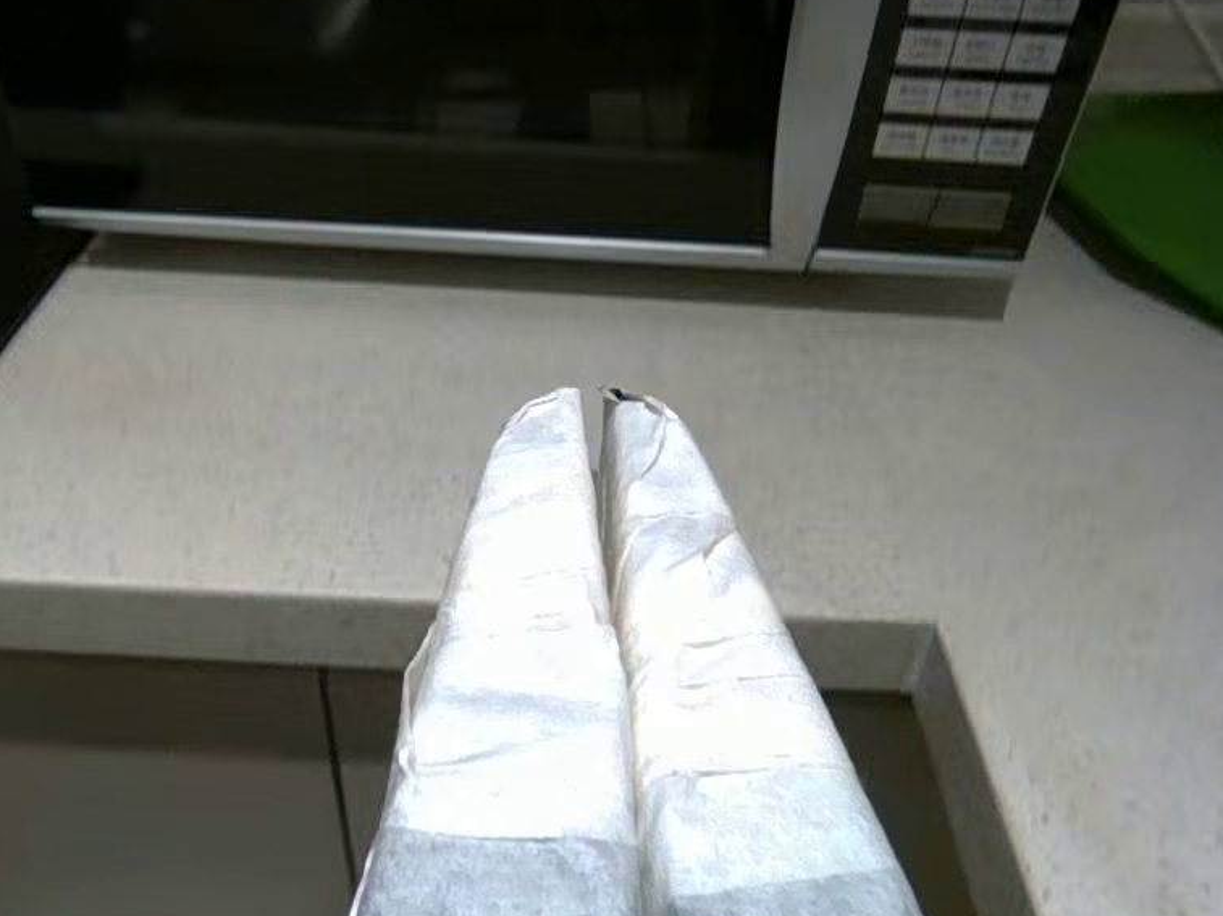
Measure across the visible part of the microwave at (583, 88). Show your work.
Actual size ≈ 48.1 cm
Opposite edges: (4, 88), (1086, 88)
Size in pixels = 1086 - 4 = 1082 px
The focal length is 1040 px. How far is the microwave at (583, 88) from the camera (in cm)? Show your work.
Depth = focal length × actual size / size in pixels = 1040 × 48.1 / 1082 = 46.2 cm
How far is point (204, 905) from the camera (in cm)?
53.9
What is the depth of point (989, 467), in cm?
41.5
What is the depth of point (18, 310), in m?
0.495
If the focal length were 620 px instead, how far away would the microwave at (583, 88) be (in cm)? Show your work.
Depth = focal length × actual size / size in pixels = 620 × 48.1 / 1082 = 27.6 cm
